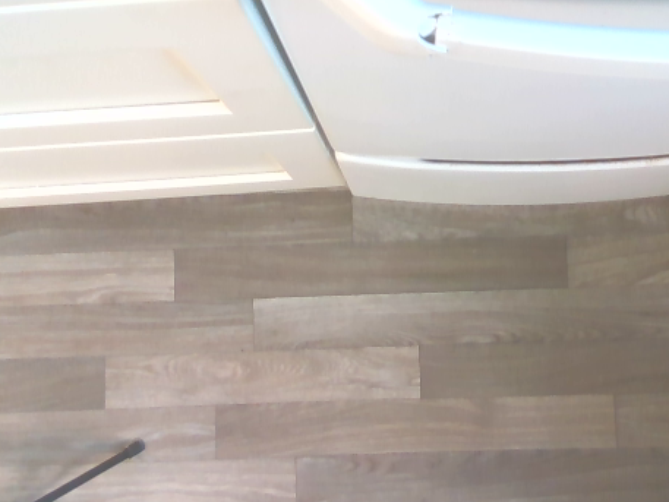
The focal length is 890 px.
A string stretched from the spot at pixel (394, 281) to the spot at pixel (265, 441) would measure 10.5 in.
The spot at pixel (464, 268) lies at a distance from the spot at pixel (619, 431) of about 11.3 in.
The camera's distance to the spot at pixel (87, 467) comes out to 46.6 in.
